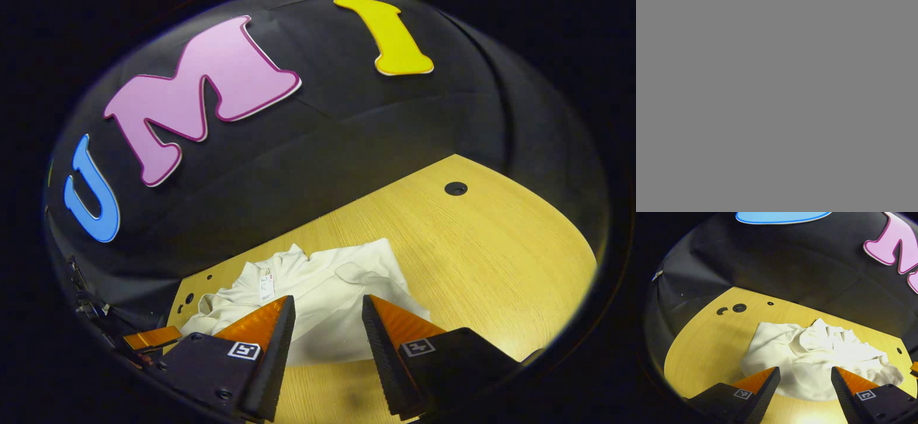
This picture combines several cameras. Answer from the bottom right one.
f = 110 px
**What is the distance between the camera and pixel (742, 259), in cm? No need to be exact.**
34

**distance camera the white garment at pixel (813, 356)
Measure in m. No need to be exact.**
0.27

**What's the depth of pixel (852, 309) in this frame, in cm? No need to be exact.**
36

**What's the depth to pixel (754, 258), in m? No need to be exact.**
0.32

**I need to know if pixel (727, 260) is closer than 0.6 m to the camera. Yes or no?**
Yes.

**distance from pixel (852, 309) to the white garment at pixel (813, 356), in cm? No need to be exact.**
27

